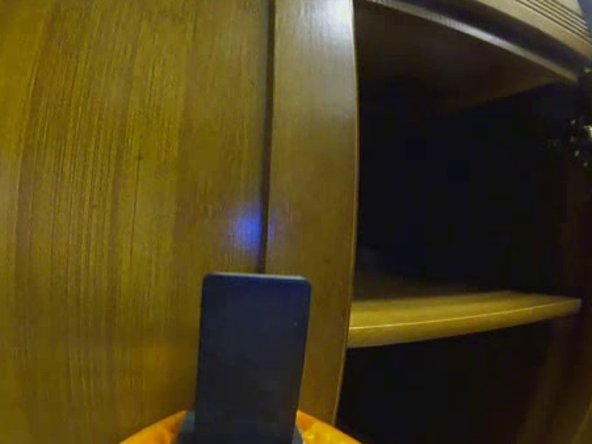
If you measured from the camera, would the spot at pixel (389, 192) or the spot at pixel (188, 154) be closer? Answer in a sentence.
The spot at pixel (188, 154) is closer.
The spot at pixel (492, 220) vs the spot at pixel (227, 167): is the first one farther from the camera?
Yes.
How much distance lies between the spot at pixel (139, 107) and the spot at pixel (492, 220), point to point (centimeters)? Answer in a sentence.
It's about 39.3 cm.
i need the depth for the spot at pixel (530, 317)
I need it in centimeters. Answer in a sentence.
Its depth is about 28.9 cm.
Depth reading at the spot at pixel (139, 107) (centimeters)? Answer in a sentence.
I'd estimate 14.5 cm.
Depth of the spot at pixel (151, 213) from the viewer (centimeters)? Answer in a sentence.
I'd estimate 14.3 cm.
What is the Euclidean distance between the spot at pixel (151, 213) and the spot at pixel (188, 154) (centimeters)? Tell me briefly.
Estimated: 2.8 cm.
